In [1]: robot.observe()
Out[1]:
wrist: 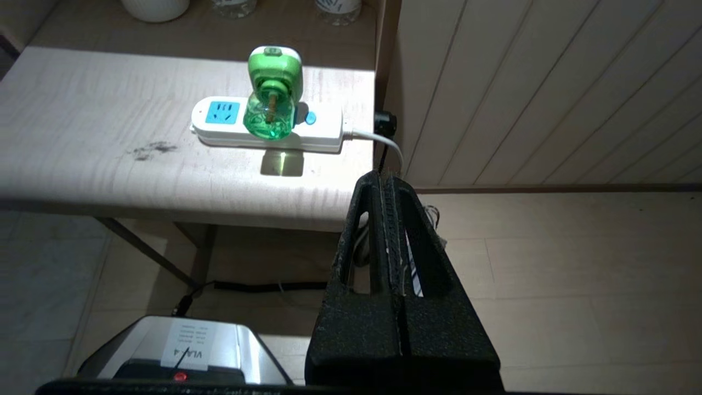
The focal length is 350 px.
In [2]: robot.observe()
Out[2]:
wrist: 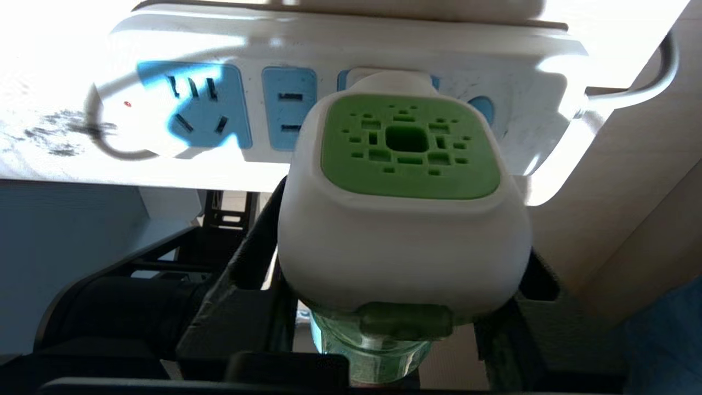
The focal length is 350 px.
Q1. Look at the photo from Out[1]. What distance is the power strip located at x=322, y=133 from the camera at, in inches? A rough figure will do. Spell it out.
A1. fifteen inches

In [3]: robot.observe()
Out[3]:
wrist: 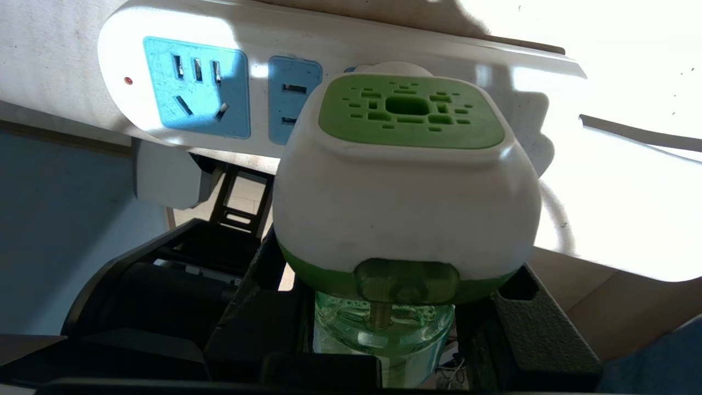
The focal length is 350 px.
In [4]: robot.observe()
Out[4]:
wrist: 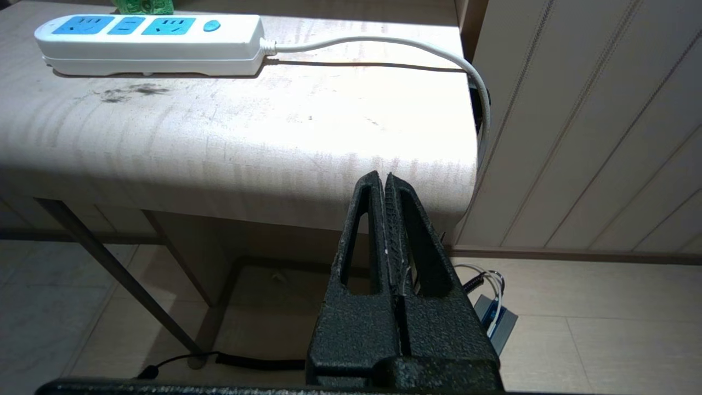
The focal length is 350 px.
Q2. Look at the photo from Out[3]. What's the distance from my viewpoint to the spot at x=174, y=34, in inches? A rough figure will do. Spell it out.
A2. six inches

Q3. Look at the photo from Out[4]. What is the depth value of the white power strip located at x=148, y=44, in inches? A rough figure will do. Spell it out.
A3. eleven inches

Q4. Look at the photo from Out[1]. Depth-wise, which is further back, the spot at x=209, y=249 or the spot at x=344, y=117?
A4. the spot at x=209, y=249

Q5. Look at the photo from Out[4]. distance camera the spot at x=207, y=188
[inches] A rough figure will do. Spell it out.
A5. eleven inches

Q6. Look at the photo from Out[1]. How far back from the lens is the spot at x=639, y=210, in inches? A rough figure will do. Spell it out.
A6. forty-seven inches

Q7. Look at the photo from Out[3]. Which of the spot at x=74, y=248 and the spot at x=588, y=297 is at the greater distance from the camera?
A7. the spot at x=588, y=297

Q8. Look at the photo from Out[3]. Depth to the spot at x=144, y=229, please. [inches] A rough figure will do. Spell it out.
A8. forty-two inches

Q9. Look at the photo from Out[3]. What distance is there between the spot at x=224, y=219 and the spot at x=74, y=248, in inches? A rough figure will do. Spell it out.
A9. nineteen inches

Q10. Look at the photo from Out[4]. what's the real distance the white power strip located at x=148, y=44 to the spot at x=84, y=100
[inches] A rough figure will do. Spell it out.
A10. three inches

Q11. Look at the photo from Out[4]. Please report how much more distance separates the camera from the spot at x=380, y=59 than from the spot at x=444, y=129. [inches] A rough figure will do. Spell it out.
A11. two inches

